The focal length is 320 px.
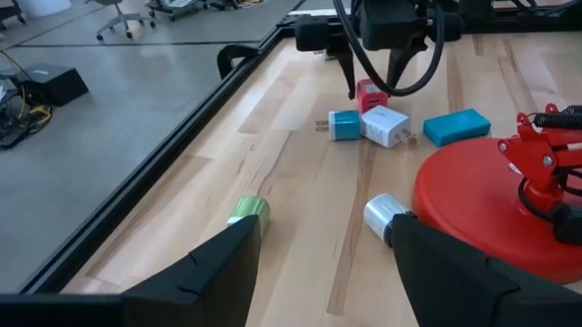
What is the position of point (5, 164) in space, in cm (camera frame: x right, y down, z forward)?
(-180.6, 1.0, 207.0)

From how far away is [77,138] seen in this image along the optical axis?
2.201 m

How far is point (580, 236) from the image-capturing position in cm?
20.5

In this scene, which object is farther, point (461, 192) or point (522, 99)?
point (522, 99)

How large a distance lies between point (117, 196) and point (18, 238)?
5.497 feet

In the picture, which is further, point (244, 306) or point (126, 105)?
point (126, 105)

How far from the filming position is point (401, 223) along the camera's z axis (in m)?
0.098

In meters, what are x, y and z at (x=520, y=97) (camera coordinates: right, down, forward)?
(0.291, -0.084, 0.400)

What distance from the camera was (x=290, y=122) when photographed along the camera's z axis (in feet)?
1.431

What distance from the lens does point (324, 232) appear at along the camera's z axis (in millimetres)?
289

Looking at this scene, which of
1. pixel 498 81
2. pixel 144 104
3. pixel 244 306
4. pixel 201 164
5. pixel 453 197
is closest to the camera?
pixel 244 306

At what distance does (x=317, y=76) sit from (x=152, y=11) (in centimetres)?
429.1

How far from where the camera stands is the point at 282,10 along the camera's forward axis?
11.953 feet

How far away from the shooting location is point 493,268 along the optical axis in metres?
0.066

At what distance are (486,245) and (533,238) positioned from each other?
33mm

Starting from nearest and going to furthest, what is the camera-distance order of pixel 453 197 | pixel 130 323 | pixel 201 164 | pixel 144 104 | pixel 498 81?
pixel 130 323
pixel 453 197
pixel 201 164
pixel 498 81
pixel 144 104

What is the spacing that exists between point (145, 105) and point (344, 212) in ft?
8.014

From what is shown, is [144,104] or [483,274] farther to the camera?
[144,104]

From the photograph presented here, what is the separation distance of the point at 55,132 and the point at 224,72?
2.305m

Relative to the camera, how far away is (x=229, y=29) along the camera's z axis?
3.443 m

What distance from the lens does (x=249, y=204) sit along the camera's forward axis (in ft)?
0.944

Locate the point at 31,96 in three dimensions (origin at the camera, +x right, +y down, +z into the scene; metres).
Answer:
(-2.121, -0.550, 2.678)
